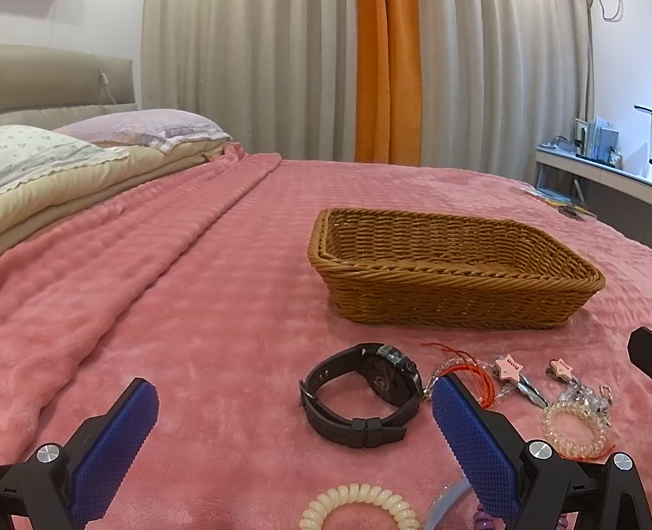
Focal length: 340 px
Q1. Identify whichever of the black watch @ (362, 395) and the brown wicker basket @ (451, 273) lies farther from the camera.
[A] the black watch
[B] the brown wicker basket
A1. [B] the brown wicker basket

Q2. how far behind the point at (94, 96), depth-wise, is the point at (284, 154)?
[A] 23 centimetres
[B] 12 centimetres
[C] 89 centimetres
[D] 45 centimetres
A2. [C] 89 centimetres

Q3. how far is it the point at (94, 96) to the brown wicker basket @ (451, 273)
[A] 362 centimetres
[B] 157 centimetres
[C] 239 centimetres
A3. [B] 157 centimetres

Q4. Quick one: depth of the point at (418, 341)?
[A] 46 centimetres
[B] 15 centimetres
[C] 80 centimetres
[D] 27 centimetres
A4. [D] 27 centimetres

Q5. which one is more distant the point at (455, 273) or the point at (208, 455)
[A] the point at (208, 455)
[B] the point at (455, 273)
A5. [B] the point at (455, 273)

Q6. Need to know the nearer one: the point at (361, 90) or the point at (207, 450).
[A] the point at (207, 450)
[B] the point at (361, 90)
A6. [A] the point at (207, 450)

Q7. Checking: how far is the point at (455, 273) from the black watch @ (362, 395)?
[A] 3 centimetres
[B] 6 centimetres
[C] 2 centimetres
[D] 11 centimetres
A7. [D] 11 centimetres

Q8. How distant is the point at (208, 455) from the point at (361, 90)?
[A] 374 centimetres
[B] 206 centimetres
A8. [B] 206 centimetres

